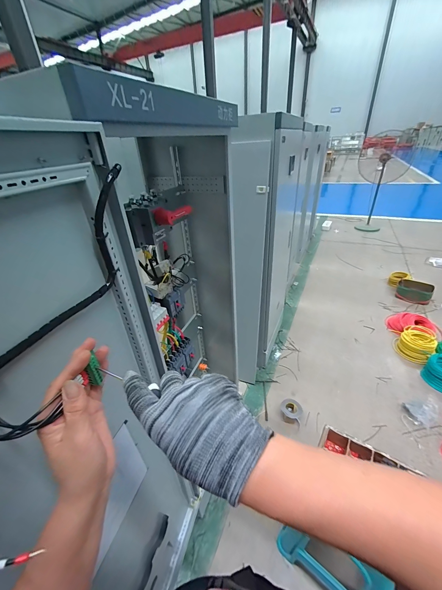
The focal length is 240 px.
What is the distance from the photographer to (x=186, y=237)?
1035 millimetres

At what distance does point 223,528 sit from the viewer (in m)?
1.070

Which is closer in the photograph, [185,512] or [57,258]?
[57,258]

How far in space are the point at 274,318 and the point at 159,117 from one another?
1556mm

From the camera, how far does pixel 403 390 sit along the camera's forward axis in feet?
5.163

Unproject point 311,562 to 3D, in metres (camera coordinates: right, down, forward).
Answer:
(0.335, 0.994, 0.900)

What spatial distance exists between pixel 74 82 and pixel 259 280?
115.0cm

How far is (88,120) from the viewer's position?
341 millimetres

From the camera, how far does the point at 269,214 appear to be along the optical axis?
1.216 m

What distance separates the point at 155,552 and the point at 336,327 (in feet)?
6.206

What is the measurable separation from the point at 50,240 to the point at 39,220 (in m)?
0.044

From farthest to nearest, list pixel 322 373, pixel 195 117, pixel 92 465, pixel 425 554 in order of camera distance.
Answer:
pixel 322 373 → pixel 195 117 → pixel 92 465 → pixel 425 554

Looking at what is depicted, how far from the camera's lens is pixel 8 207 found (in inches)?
10.26

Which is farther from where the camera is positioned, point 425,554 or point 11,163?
point 11,163

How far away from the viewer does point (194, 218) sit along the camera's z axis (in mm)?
1018

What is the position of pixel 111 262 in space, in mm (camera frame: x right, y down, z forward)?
(-177, -52, 391)

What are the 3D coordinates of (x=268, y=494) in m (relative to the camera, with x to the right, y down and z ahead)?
(0.037, 0.155, 0.189)

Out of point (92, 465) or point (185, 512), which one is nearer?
point (92, 465)

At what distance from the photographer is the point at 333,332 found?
6.708 feet

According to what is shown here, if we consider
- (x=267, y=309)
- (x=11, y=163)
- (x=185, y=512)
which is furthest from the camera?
(x=267, y=309)

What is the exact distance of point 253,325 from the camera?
1.483 m

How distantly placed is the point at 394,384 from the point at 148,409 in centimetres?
191.9

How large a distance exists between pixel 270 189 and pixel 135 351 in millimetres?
986
